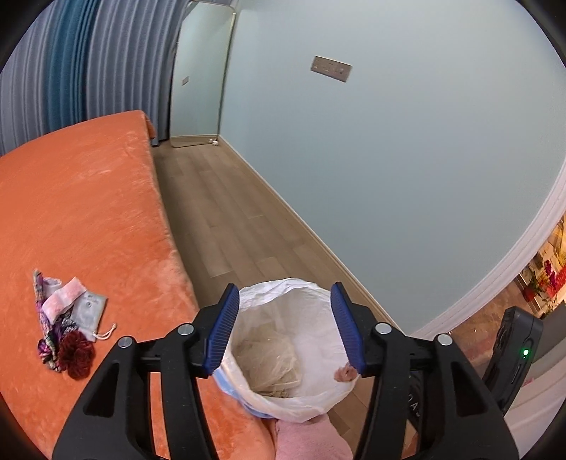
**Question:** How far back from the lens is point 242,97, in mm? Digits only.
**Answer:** 1492

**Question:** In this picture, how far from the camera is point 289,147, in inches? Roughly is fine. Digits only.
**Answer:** 48

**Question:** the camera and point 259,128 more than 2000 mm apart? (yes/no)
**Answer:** No.

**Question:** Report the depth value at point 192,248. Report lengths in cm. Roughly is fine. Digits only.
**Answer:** 103

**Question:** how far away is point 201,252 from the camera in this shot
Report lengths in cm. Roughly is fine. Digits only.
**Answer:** 103

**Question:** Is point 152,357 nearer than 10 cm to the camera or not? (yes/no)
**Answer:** Yes.

